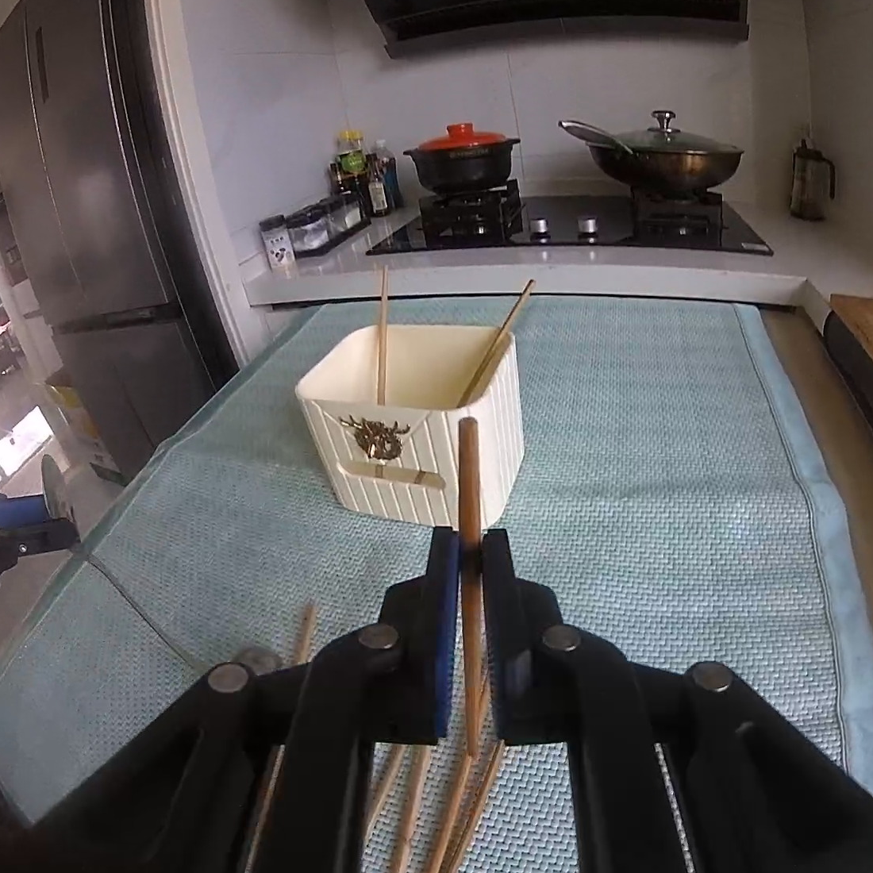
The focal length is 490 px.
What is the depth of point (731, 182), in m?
1.02
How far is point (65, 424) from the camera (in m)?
1.65
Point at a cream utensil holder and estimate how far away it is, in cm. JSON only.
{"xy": [388, 458], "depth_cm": 37.3}
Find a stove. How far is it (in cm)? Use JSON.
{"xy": [490, 218], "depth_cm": 95.4}
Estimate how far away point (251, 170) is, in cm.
88.3
